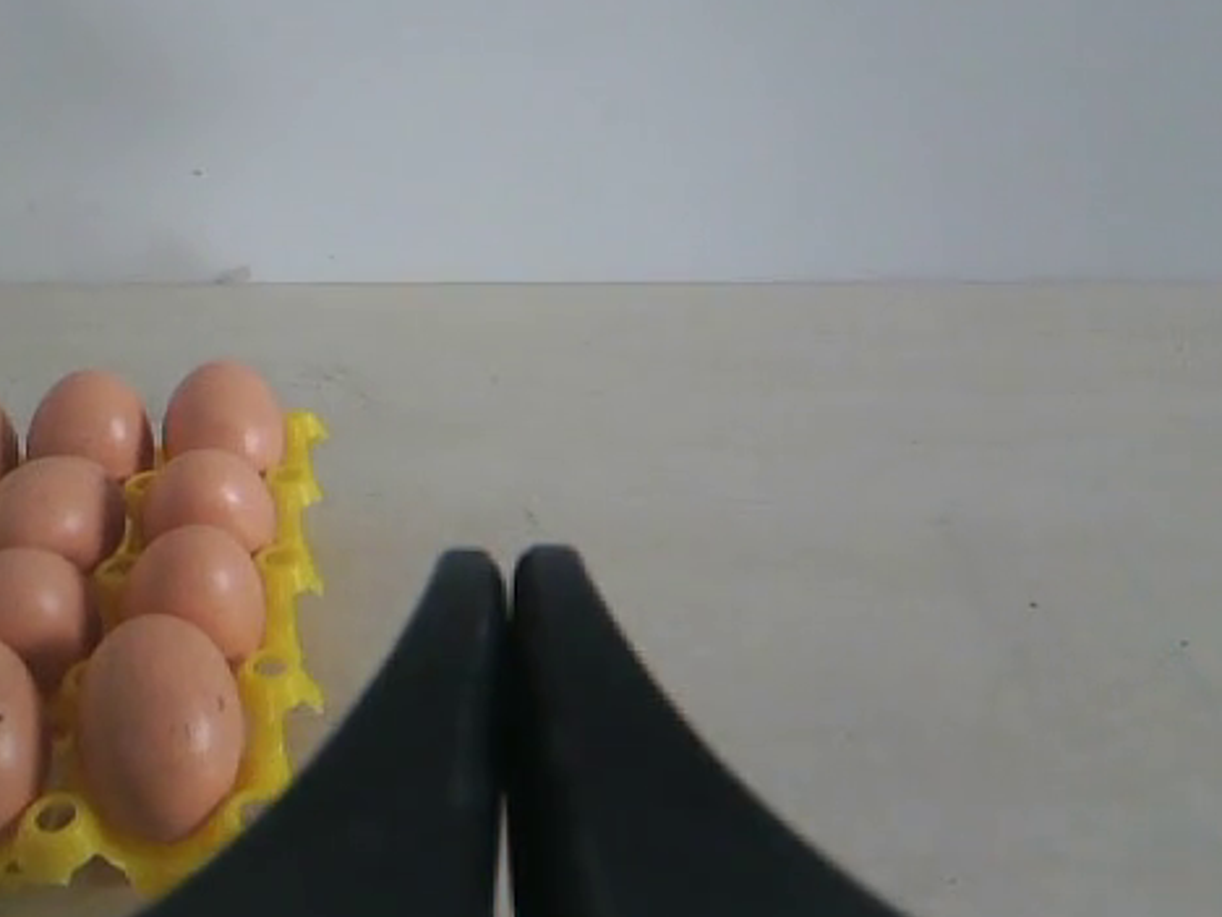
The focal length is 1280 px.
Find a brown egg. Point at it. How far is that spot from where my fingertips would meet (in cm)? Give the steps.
Where the fingertips would meet: pixel (512, 638), depth ≈ 12.0 cm
Brown egg: pixel (160, 717), depth ≈ 32.1 cm
Ahead = object depth - fingertip depth = 32.1 - 12.0 = 20.1 cm
Right of the fingertips ≈ -8.8 cm
Down from the fingertips ≈ 7.2 cm
Total distance = sqrt(ahead^2 + right^2 + down^2) = sqrt(20.1^2 + (-8.8)^2 + 7.2^2) = 23.1 cm
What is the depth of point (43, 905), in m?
0.347
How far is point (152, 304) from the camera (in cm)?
69.0
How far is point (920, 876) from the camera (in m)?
0.344
